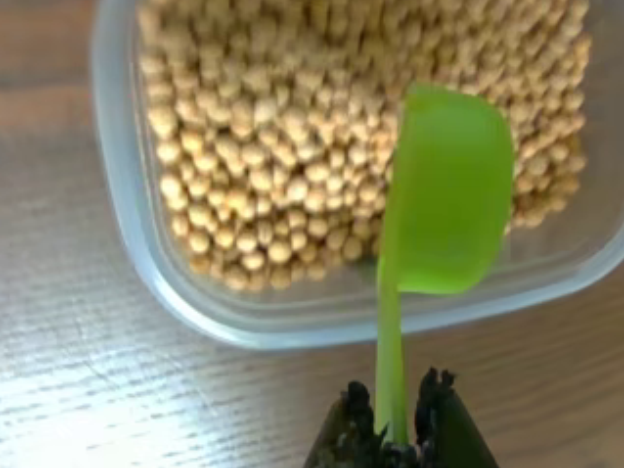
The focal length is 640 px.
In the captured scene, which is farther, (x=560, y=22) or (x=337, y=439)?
(x=560, y=22)

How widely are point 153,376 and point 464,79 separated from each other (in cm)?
15.4

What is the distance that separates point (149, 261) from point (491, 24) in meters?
0.122

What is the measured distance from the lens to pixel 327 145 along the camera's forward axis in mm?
190

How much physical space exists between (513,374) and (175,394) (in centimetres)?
14.5

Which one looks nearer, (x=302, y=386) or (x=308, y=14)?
(x=308, y=14)

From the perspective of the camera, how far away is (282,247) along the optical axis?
183 mm

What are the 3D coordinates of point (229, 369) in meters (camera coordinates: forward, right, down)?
(0.248, -0.031, 0.051)

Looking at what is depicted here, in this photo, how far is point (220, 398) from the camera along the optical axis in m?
0.249

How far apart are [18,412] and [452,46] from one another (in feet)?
0.633

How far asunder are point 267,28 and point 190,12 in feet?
0.064

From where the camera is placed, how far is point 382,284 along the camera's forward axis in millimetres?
115

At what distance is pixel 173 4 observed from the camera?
15.3 centimetres

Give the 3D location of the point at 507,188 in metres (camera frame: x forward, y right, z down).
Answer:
(0.121, 0.038, -0.009)

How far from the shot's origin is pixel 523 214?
0.212m

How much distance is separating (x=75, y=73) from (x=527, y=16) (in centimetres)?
14.6

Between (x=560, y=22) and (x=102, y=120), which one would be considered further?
(x=560, y=22)

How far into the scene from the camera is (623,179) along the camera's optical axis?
7.53 inches

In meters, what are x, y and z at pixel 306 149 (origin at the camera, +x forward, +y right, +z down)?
(0.185, -0.001, -0.024)

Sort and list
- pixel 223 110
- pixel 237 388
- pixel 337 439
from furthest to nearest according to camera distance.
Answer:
pixel 237 388 → pixel 223 110 → pixel 337 439

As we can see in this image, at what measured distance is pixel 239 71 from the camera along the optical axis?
0.165 metres

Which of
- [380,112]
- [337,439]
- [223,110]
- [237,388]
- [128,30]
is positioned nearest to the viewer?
[337,439]

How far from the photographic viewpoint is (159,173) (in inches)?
6.42
